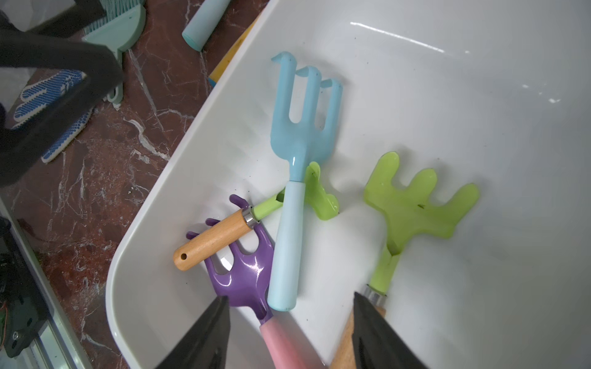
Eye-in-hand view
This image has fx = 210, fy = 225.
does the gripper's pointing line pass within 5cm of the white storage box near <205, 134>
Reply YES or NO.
NO

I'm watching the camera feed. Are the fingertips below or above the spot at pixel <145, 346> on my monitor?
above

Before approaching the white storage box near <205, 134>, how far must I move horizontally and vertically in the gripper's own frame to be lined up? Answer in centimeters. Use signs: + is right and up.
-7.1, 4.6

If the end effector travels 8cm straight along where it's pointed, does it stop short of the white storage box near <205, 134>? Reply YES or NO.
YES

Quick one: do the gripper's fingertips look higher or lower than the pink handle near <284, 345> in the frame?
higher

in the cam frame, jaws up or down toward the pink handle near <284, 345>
down

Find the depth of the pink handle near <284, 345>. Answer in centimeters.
17.1

